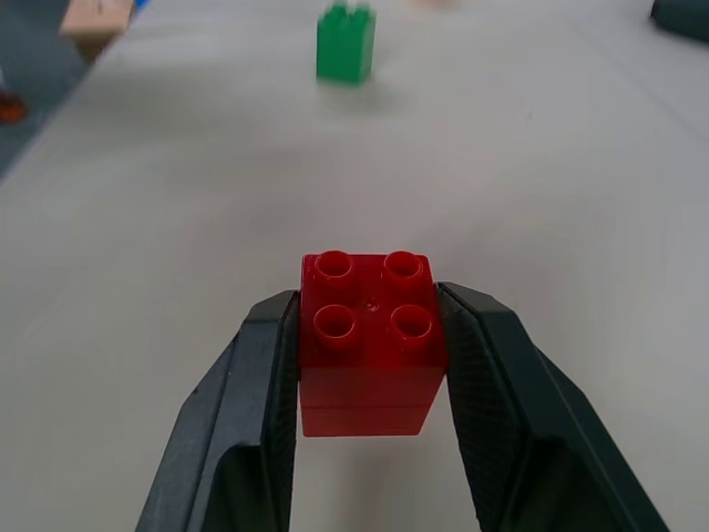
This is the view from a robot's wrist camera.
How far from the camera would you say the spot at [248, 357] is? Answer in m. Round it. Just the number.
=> 0.07
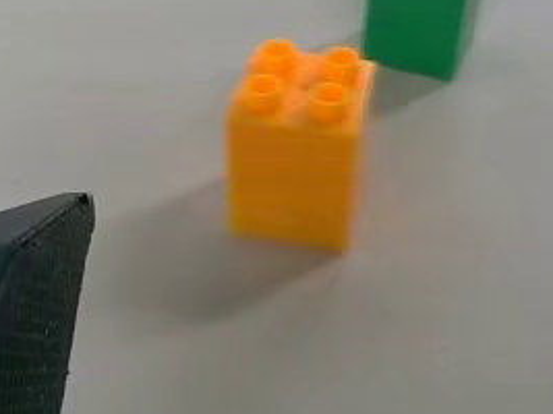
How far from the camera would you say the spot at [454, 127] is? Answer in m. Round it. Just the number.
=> 0.24
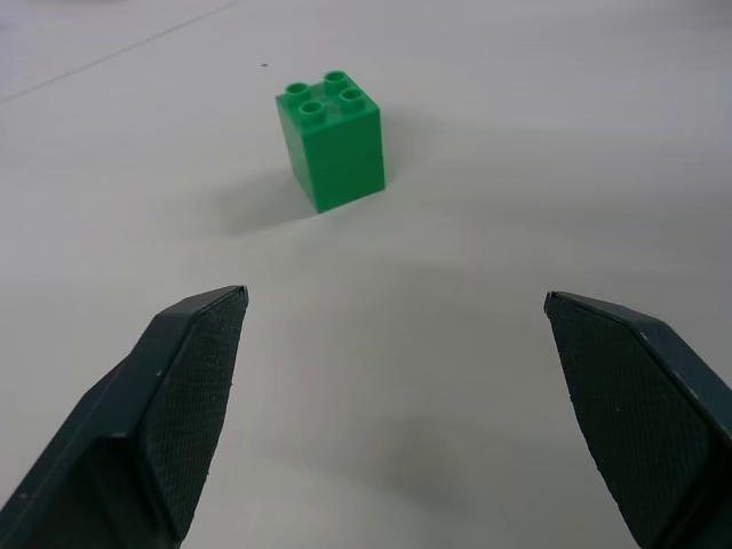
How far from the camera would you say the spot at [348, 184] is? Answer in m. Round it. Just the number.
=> 0.18
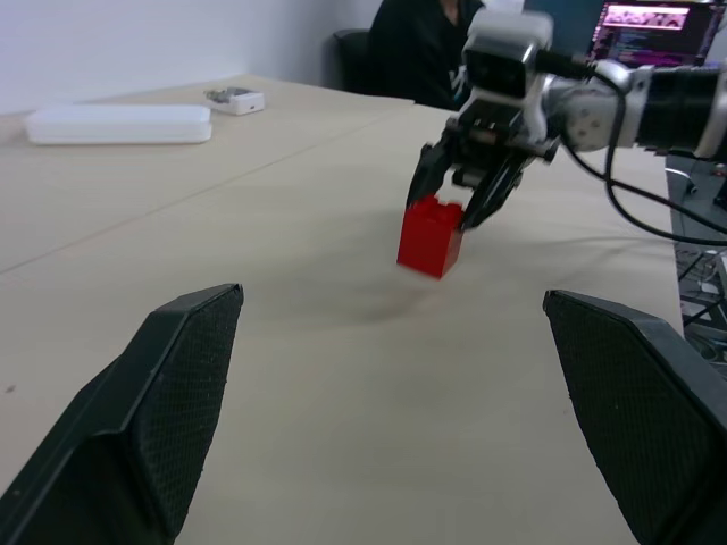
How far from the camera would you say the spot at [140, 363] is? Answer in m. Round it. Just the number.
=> 0.06
